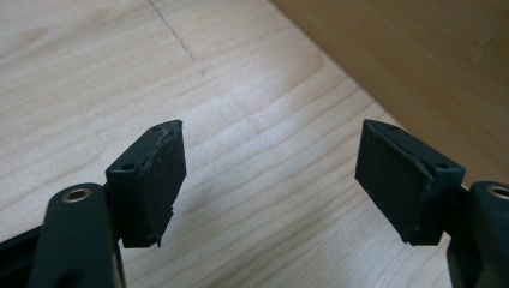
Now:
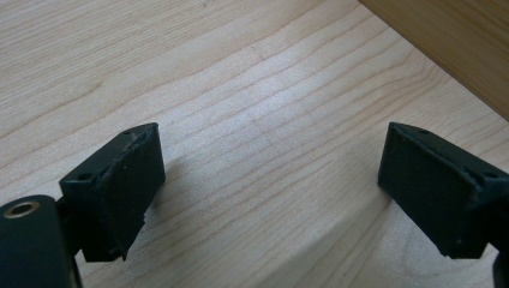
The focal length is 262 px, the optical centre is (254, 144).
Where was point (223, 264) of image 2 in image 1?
out of view
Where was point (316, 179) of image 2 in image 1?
[308, 259]
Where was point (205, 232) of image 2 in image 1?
out of view
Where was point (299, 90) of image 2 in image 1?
[292, 165]
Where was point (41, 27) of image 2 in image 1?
[40, 90]
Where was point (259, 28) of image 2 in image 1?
[255, 99]
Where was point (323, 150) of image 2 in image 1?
[314, 228]
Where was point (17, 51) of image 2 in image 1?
[15, 116]
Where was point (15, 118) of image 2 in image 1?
[10, 191]
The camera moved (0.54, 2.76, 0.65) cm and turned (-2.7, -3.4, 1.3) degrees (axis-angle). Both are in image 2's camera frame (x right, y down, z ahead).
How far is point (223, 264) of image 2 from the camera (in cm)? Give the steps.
Match in image 1: out of view, so can't triangulate
Depth ≈ 8.7 cm
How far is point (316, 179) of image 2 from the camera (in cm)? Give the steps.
Match in image 1: (308, 259)
Lens distortion: small
Without the rotation = (308, 259) rotated by (2.7, 3.4, -1.3) degrees = (326, 245)
Parallax in y = 245 - 179 = 66 px
Pixels from centre = 245 - 144 = 101 px
Depth = (focal length · move down - pixels from centre · move ahead) / parallax = (262 · 2.76 - 101 · 0.65) / 66 = (723.12 - 65.65) / 66 = 657.47 / 66 = 10.0 cm
